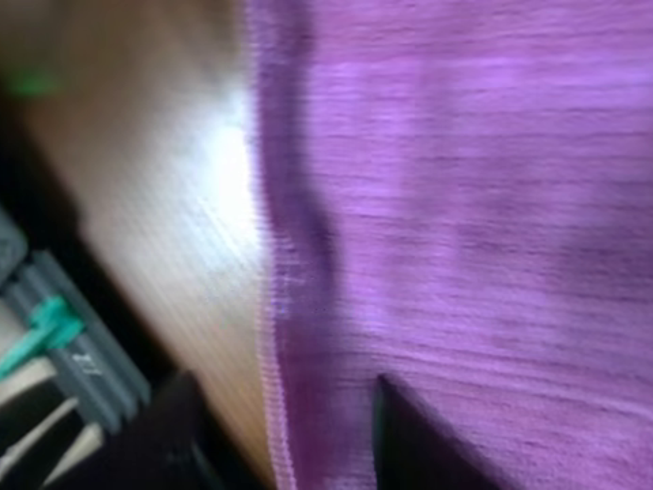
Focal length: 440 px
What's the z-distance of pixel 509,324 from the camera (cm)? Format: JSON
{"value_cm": 17}
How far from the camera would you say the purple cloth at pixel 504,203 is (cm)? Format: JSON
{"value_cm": 16}
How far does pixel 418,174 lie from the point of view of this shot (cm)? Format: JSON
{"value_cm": 17}
